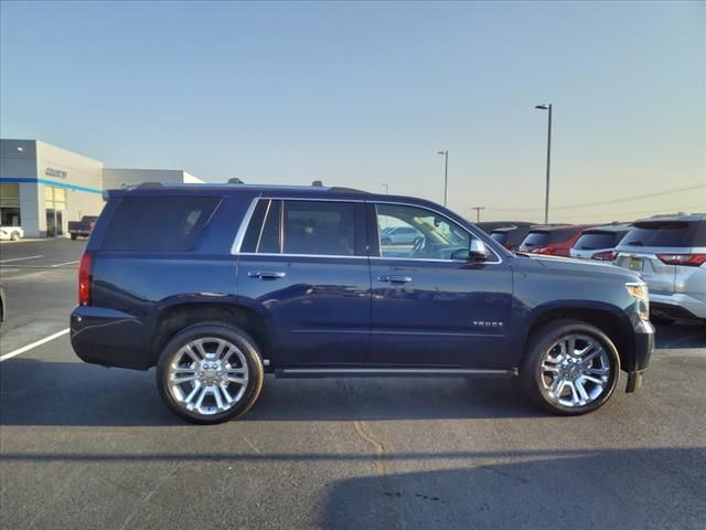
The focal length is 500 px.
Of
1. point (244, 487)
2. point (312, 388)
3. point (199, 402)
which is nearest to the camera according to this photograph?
point (244, 487)

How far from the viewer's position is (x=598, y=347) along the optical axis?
4395 mm

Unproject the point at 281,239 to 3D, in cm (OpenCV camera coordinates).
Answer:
(-62, -22, 430)

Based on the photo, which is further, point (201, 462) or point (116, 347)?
point (116, 347)

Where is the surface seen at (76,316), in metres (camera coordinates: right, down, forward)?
(-2.31, 0.43, 4.15)

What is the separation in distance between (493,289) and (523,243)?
8.09m

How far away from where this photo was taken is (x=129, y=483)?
3.22 metres

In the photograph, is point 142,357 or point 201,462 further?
point 142,357

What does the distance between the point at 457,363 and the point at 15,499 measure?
3301 millimetres

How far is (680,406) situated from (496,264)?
7.28ft

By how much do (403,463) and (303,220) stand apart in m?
2.13

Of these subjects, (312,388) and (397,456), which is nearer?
(397,456)

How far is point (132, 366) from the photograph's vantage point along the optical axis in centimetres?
426

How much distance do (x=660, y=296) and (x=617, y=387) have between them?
92.7 inches

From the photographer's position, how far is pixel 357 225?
14.3 feet

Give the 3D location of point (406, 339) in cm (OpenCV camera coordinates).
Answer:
(46, 64, 425)

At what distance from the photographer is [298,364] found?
4.31 meters

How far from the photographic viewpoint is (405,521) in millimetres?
2820

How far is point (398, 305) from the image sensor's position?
13.8 feet

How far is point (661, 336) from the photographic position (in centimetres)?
757

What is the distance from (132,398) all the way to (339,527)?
2.84 m

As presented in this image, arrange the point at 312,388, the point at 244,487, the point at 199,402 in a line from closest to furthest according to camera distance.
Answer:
the point at 244,487 → the point at 199,402 → the point at 312,388

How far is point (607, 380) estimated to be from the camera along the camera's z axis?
4387mm
